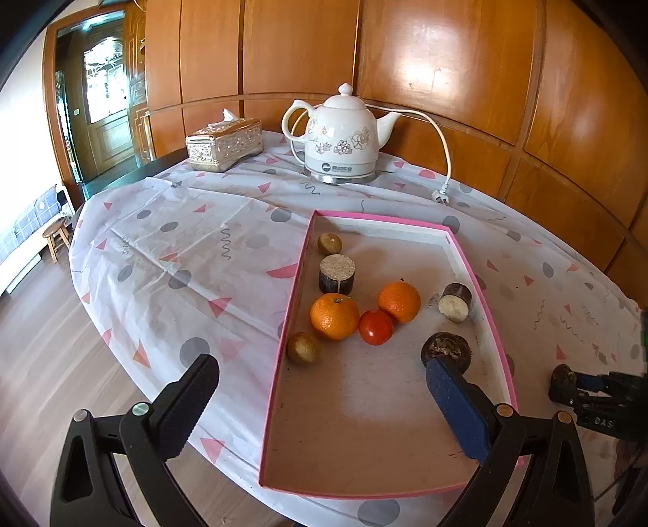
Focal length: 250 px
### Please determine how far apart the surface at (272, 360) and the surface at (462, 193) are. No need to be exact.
50 cm

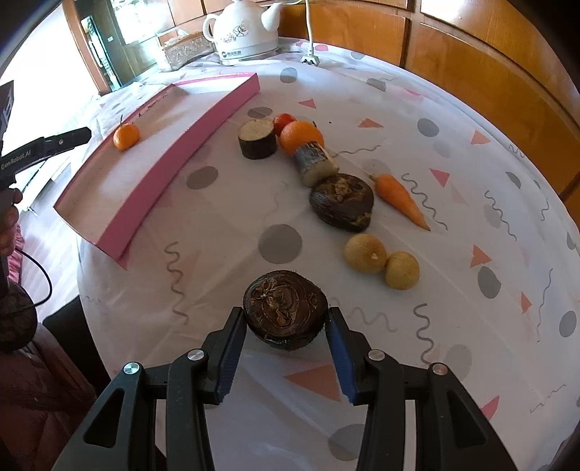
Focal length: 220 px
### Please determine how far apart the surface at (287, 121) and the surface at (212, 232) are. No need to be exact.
13 cm

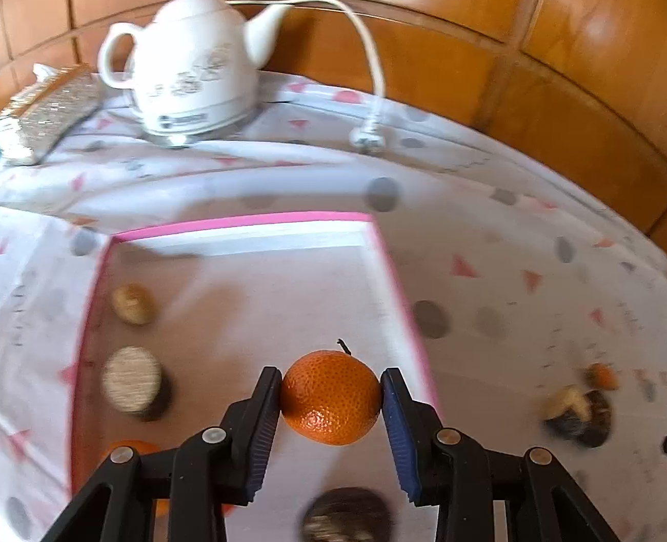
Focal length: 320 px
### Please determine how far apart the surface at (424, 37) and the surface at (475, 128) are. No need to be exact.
14 cm

